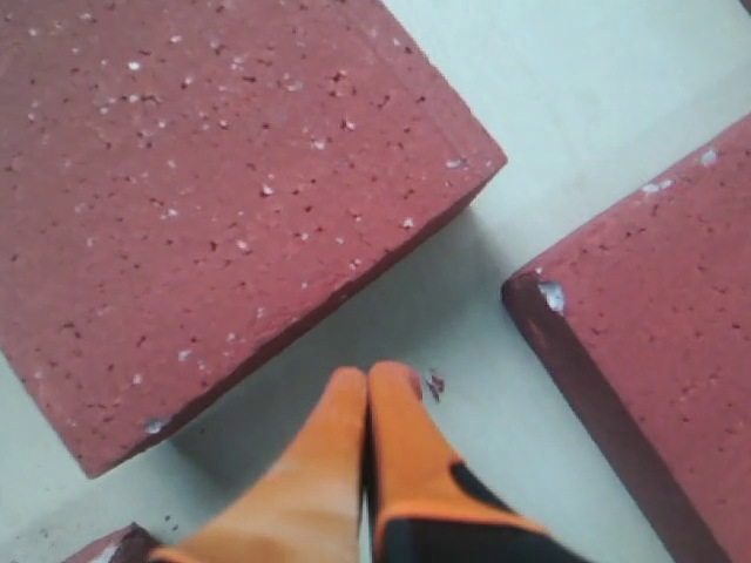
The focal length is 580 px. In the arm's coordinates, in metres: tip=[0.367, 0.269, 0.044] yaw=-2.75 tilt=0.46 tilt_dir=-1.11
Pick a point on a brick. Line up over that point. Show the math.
Brick: pixel (223, 164)
Spot straight below the gripper: (371, 402)
Error right in the image ~ -0.036 m
Error up in the image ~ 0.054 m
Image right, in the arm's axes = (cos(yaw), sin(yaw)) = (cos(-2.75), sin(-2.75)) = (-0.924, -0.382)
Image up, in the arm's axes = (-sin(yaw), cos(yaw)) = (0.382, -0.924)
Move = error right * image right + error up * image up = -0.036 * (-0.924, -0.382) + 0.054 * (0.382, -0.924) = (0.054, -0.036) m
Target = tip + move = (0.367, 0.269) + (0.054, -0.036) = (0.421, 0.233) m
Length of the move = sqrt(0.054**2 + (-0.036)**2) = 0.065 m
Lined up before the move (within 0.02 m)? 0.065 >= 0.02, so no
